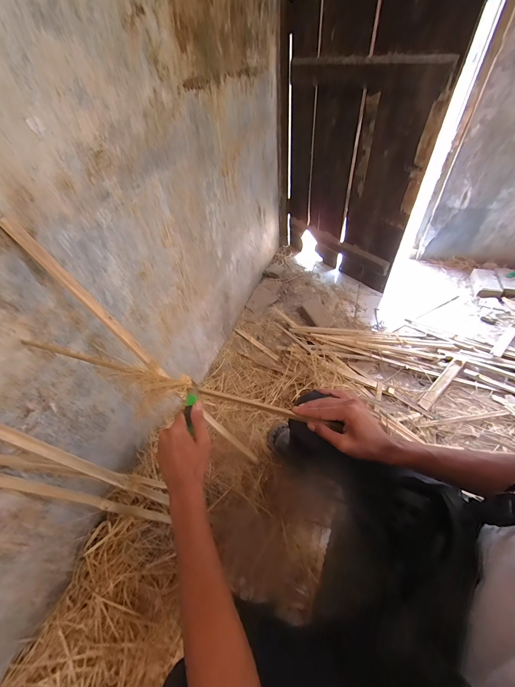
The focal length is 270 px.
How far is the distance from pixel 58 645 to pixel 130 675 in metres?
0.181

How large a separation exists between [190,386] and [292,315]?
1.051 metres

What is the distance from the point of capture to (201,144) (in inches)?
34.56

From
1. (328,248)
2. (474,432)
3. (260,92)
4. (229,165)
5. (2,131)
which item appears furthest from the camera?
(328,248)

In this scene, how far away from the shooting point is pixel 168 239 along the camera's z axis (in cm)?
80.9

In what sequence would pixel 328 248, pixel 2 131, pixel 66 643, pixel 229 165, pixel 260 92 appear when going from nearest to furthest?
pixel 2 131 → pixel 66 643 → pixel 229 165 → pixel 260 92 → pixel 328 248

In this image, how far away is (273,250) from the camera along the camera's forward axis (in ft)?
5.995

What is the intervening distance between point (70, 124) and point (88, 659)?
1.162 m

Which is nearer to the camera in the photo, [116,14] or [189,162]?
[116,14]

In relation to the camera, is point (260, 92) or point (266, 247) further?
point (266, 247)

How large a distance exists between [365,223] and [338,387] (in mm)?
1075

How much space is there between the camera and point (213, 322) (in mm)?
1189

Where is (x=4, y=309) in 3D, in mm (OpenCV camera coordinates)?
(-430, -58, 455)

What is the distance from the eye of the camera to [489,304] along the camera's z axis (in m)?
1.381

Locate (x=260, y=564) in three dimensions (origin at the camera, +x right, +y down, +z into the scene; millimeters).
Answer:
(8, 608, 738)

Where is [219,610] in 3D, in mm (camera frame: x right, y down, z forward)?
(-44, 312, 314)

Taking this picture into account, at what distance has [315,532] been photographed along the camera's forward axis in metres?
0.829

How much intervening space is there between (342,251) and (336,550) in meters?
1.459

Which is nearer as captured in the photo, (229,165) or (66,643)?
(66,643)

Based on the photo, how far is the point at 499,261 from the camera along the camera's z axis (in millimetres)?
1750

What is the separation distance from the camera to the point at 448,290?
167.9 cm

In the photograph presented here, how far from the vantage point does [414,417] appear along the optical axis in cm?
100.3

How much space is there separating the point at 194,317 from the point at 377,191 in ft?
3.901
